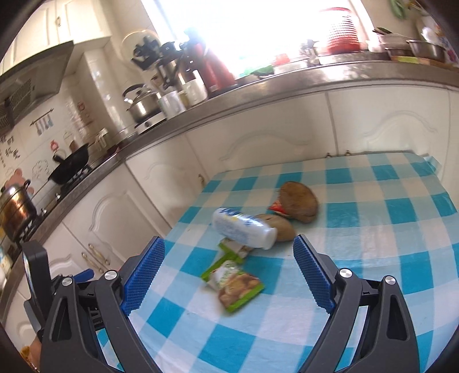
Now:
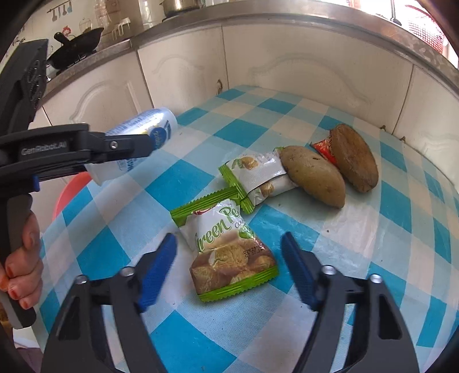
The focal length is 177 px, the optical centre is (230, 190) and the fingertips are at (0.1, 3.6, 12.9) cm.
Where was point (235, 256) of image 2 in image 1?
[237, 284]
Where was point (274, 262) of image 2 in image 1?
[259, 281]
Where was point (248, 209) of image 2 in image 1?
[239, 261]
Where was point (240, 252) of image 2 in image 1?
[240, 282]
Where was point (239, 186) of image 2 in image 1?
[232, 251]
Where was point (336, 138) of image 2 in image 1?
[281, 197]
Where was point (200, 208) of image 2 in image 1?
[214, 269]
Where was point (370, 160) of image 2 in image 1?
[310, 197]
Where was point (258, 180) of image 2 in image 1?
[239, 244]
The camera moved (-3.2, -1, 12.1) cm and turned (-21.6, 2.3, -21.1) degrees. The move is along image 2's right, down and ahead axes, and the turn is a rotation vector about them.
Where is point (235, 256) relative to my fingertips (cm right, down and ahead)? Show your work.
Same point in image 1: (237, 284)
Lens distortion: too large to triangulate
Depth by eye ≈ 11.1 cm
Right of the camera ≈ 0.3 cm
Down from the camera ≈ 4.4 cm
Offset = (right, down, depth) − fingertips = (0.3, 4.4, 11.1) − (0.1, 3.6, 12.9) = (0.2, 0.8, -1.8) cm
If I closed now, would that point be between the fingertips? yes
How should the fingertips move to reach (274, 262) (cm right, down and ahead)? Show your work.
Same point in image 1: (259, 281)
Lens distortion: too large to triangulate
Depth by eye ≈ 11.2 cm
Right of the camera ≈ 3.0 cm
Down from the camera ≈ 4.9 cm
Offset = (right, down, depth) − fingertips = (3.0, 4.9, 11.2) − (0.1, 3.6, 12.9) = (2.9, 1.3, -1.7) cm
If I closed now, would that point be between the fingertips? maybe
